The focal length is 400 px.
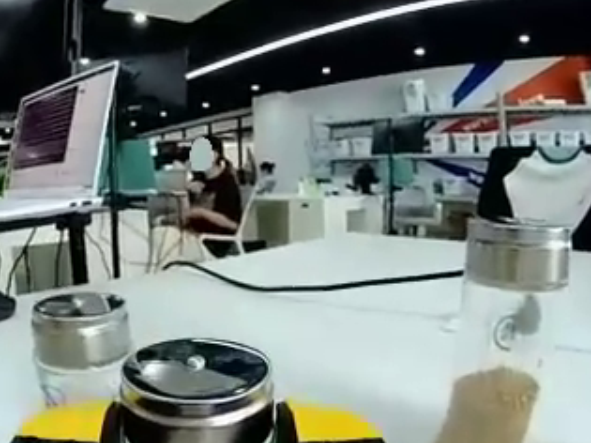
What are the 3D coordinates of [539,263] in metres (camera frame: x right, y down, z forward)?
(0.101, 0.016, 0.139)

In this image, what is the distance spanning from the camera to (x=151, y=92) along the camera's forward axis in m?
1.734

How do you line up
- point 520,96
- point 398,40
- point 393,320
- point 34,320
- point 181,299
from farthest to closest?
1. point 398,40
2. point 520,96
3. point 181,299
4. point 393,320
5. point 34,320

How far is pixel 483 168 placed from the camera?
4.504 metres

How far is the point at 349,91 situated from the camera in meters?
5.482

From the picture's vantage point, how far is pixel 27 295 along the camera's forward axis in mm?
424

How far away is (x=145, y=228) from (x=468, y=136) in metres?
4.064

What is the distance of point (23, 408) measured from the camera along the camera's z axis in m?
0.187

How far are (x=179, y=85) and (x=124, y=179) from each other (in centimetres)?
52.0

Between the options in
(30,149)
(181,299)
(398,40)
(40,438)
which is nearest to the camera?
(40,438)

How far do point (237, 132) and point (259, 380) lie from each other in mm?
5719

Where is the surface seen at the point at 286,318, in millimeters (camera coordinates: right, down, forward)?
(-8, 101, 412)

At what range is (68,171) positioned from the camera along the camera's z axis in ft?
1.922

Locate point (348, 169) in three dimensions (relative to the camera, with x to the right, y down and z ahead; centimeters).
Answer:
(76.1, -72.3, 560.2)

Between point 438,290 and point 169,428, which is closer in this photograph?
point 169,428

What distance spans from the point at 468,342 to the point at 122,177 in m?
1.812

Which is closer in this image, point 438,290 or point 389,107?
point 438,290

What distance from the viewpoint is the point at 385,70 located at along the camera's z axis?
207.52 inches

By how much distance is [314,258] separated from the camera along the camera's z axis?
0.745 metres

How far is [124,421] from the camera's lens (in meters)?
0.091

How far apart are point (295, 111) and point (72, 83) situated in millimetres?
5214

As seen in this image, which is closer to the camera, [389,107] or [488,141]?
[488,141]

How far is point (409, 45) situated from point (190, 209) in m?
4.190
